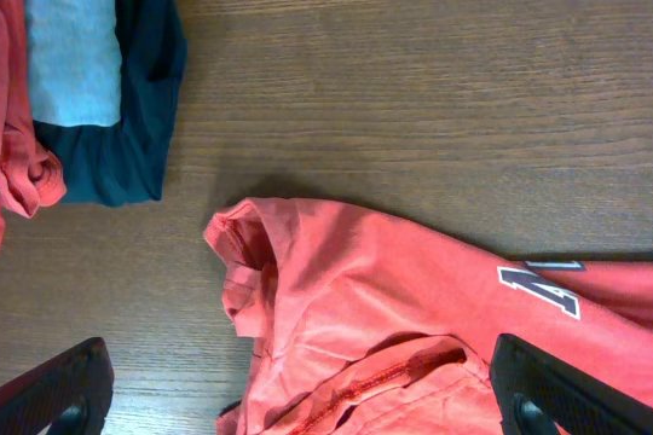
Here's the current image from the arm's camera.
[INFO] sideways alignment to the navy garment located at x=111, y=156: 0.120 m to the left
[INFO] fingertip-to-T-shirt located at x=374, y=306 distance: 0.159 m
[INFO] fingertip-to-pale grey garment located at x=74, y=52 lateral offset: 0.119 m to the left
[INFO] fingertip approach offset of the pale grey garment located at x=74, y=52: 0.149 m
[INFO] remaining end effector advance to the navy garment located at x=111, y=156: 0.167 m
